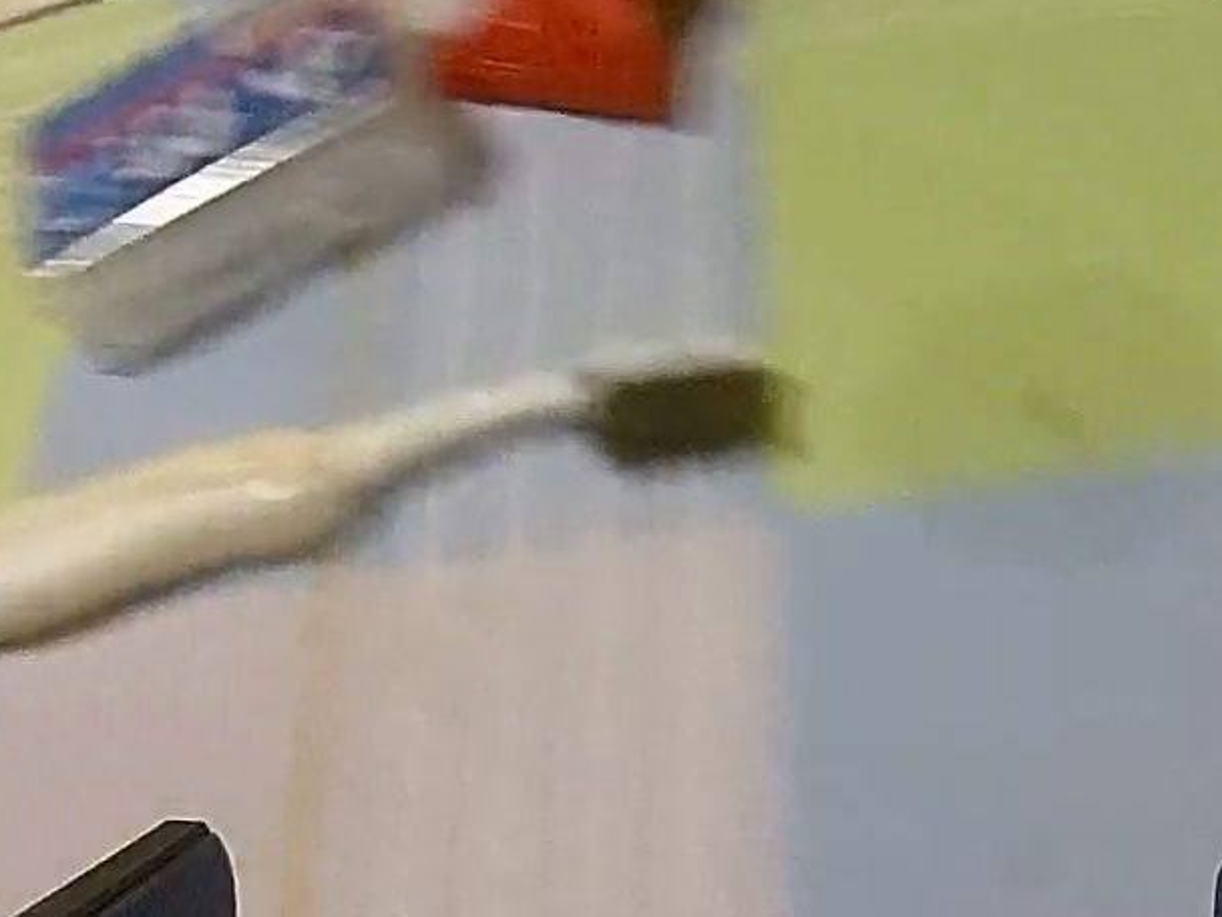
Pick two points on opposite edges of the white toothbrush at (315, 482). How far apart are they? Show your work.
Actual span: about 2.1 cm
Opposite edges: (301, 428), (333, 548)
Span in the image = sqrt((333 - 301)^2 + (548 - 428)^2) = 124 px
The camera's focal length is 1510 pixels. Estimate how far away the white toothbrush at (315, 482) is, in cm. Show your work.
Distance from the camera = focal length * actual span / span in the image = 1510 * 2.1 / 124 = 25.6 cm
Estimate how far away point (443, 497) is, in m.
0.246
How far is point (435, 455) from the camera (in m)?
0.251
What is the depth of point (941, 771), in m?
0.203
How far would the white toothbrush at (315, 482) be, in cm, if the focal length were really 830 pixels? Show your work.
Distance from the camera = focal length * actual span / span in the image = 830 * 2.1 / 124 = 14.1 cm
